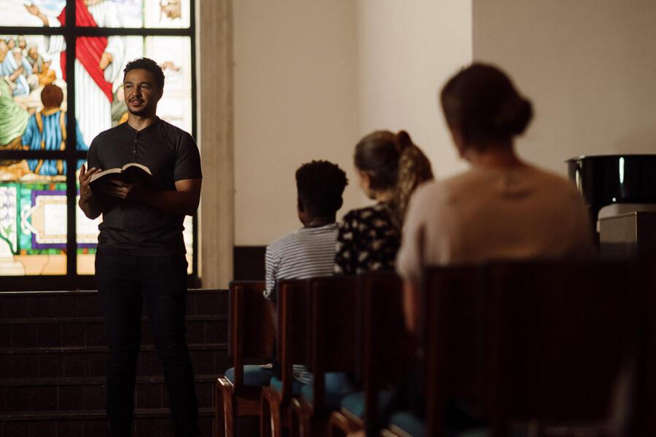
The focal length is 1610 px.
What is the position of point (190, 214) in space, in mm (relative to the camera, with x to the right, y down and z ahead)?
(-576, -17, 6750)

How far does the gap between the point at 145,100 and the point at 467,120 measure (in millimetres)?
3374

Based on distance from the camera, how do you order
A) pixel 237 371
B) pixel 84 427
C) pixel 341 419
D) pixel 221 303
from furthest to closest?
1. pixel 221 303
2. pixel 84 427
3. pixel 237 371
4. pixel 341 419

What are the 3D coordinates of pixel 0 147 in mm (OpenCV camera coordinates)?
(-2787, -605, 13708)

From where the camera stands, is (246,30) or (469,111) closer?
(469,111)

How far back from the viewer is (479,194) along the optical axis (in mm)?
3317

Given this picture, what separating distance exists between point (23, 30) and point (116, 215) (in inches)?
304

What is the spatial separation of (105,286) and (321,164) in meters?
1.08

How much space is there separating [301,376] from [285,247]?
1.68 ft

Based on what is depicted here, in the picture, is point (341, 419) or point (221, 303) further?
point (221, 303)

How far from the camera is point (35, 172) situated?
45.3ft

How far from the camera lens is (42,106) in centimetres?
1380

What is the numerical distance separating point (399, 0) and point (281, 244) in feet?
19.2

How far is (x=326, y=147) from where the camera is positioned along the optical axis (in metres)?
14.0

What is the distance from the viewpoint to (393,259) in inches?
189

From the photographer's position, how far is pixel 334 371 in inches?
181

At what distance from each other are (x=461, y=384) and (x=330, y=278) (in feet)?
4.53

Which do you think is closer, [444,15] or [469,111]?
[469,111]

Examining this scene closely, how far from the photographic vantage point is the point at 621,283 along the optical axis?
8.93ft

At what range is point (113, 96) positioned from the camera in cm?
1386

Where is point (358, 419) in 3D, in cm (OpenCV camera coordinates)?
(8, 54, 434)

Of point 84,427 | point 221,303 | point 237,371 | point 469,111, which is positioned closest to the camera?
point 469,111

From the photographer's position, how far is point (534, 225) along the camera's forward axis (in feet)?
11.0
